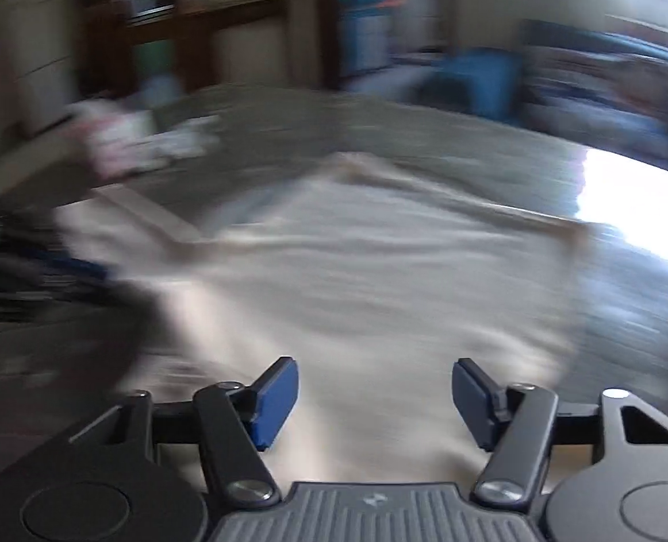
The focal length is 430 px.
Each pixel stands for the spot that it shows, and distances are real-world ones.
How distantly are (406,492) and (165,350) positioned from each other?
0.238m

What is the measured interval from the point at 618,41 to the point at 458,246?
5.420ft

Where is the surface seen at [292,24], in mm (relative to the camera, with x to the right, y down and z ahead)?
(-277, -1454, 2230)

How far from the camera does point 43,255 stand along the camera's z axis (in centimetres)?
23.7

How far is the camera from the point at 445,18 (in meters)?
1.758

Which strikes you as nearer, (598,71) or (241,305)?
(241,305)

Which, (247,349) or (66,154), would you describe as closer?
(247,349)

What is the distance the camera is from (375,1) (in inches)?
105.20

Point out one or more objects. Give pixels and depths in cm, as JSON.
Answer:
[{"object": "sweater", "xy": [375, 267], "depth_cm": 30.8}]

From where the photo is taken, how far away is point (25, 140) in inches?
116.36

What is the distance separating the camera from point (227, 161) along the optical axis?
0.456 m

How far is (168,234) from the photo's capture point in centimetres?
36.0

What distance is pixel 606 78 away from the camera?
1283 millimetres

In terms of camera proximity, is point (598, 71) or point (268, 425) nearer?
point (268, 425)

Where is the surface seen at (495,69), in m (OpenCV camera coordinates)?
(0.532, -0.680, 1.248)

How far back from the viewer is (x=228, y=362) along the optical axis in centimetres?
24.6

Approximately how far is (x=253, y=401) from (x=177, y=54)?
3355 millimetres

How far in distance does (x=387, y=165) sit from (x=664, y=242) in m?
0.290
